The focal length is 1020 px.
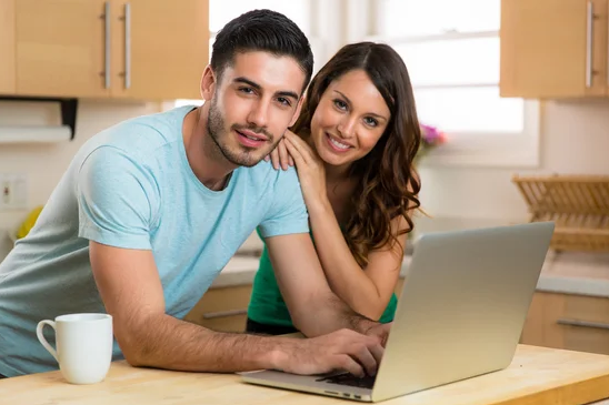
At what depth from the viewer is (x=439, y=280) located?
56.5 inches

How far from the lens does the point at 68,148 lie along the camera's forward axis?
3751mm

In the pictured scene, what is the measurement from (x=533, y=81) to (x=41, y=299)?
2.19 m

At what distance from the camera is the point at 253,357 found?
1589 millimetres

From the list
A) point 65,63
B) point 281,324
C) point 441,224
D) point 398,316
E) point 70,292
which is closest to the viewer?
point 398,316

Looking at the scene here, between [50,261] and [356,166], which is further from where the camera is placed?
[356,166]

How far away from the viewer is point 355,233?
99.3 inches

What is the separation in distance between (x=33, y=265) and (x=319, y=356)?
719mm

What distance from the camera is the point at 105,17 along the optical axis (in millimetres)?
3418

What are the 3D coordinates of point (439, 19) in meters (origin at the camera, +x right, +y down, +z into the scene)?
(0.58, -0.79, 4.36)

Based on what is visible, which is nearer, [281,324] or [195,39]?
[281,324]

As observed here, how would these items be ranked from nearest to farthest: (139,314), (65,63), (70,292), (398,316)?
(398,316)
(139,314)
(70,292)
(65,63)

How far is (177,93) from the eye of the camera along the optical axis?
11.9ft

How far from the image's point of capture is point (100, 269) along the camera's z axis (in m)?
1.69

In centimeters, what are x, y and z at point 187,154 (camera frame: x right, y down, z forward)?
(-22, -9, 194)

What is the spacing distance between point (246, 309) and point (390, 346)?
6.99ft

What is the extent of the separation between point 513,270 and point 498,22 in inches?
108

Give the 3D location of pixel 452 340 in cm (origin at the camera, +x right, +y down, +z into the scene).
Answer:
(22, 21, 153)

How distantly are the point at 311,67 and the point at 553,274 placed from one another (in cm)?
169

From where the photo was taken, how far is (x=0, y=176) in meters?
3.57

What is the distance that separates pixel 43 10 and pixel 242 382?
6.76 feet

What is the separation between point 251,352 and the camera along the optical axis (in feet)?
5.23

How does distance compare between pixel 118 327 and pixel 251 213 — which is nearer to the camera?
pixel 118 327
